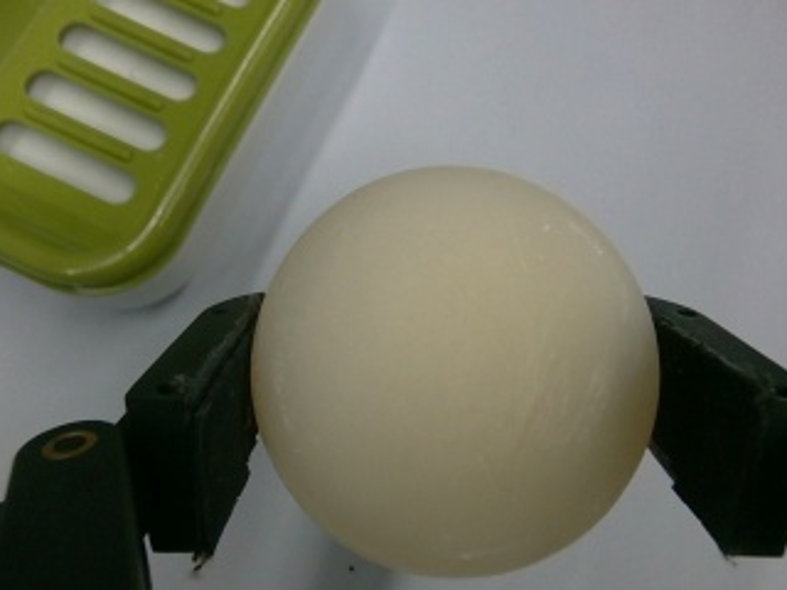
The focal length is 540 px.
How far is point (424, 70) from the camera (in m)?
0.175
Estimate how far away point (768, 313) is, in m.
0.172
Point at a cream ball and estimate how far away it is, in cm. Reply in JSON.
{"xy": [453, 377], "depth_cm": 7.5}
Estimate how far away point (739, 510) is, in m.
0.069
